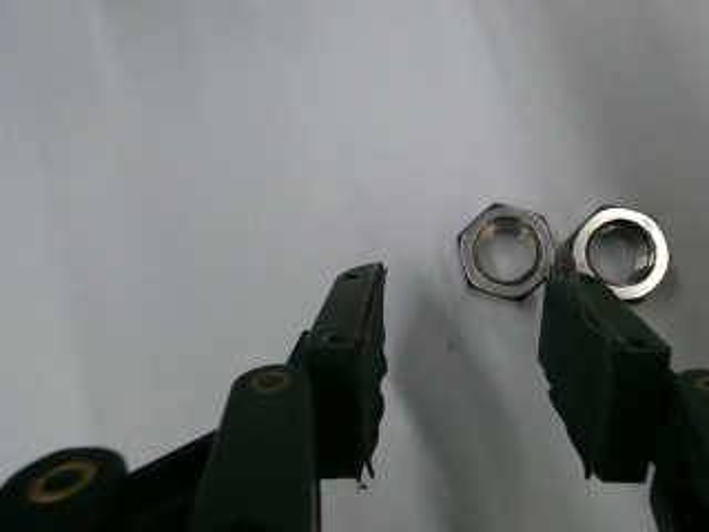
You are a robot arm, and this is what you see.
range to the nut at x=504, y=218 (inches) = 4.5
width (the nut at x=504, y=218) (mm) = 22
